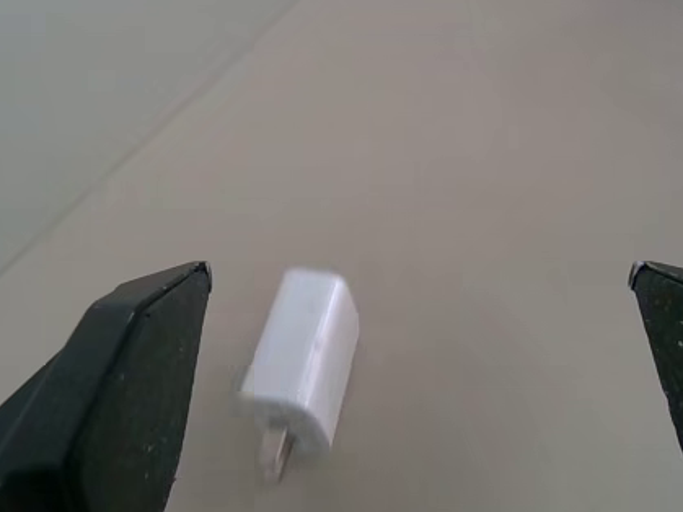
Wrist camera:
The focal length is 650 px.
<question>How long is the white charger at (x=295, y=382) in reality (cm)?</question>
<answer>Roughly 6 cm.</answer>
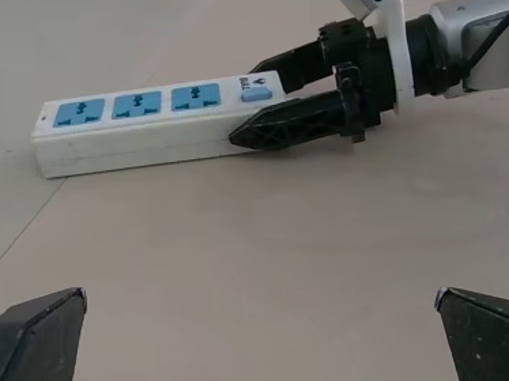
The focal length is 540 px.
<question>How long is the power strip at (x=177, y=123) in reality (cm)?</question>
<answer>Roughly 15 cm.</answer>
